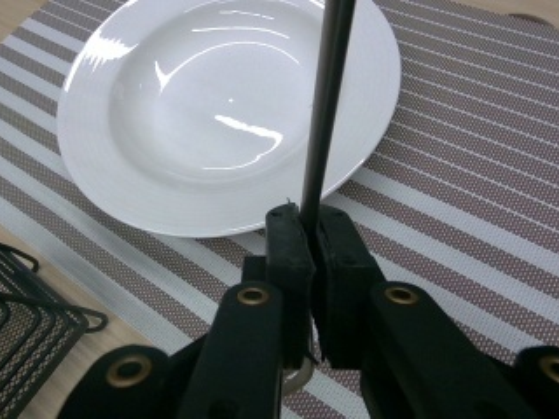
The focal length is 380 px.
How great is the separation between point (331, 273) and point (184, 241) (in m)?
0.164

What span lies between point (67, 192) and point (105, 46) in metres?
0.104

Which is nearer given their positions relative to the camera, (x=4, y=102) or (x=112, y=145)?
(x=112, y=145)

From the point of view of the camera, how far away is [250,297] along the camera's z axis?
0.230 feet

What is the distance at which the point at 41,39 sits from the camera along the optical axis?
318 millimetres

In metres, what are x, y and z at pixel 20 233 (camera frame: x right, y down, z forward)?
(-0.170, 0.015, 0.243)

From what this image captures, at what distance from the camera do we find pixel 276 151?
231 millimetres

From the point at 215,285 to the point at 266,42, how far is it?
0.172 metres

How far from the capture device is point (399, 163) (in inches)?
8.99

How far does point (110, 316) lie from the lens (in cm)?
21.3

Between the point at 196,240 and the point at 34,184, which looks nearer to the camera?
the point at 196,240

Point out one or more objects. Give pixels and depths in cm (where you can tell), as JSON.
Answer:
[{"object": "white plate", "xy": [224, 112], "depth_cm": 25.1}, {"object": "slim dark-handled utensil", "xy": [329, 96]}, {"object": "striped placemat", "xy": [493, 157], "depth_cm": 22.2}]

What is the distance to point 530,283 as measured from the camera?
19.3 cm

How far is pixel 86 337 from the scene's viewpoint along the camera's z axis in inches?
8.28

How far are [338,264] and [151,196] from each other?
15.7cm

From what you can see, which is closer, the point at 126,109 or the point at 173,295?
the point at 173,295

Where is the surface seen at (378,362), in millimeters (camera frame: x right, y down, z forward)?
(18, 29, 71)

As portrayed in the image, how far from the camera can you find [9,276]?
0.616 ft
